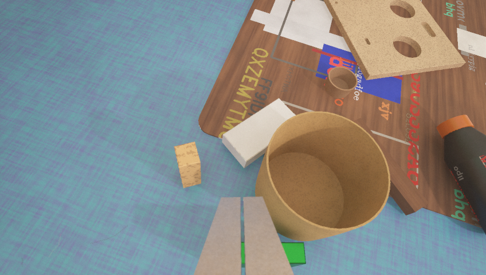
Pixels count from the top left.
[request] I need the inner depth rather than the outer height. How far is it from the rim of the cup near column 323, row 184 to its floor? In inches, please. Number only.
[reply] 2.8
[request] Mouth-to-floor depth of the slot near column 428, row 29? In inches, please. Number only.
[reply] 0.2
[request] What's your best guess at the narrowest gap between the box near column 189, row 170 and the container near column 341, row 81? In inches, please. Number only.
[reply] 6.9
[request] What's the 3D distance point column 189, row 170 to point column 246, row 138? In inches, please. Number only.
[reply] 2.8
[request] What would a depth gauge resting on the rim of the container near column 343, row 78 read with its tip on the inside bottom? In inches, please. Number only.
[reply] 0.6
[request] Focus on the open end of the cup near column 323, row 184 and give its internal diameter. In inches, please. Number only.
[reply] 3.6
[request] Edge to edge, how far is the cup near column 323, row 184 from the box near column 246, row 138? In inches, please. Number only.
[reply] 0.3
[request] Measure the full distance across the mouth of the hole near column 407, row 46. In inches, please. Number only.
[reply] 1.5
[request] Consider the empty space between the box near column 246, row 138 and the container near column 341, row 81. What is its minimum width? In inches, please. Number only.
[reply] 2.5
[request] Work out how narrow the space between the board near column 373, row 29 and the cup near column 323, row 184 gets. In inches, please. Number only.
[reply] 5.2
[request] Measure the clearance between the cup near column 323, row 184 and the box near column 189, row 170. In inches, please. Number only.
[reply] 1.9
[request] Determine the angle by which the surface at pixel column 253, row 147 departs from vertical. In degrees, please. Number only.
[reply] 90
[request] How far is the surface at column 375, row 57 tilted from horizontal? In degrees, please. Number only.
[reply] 0
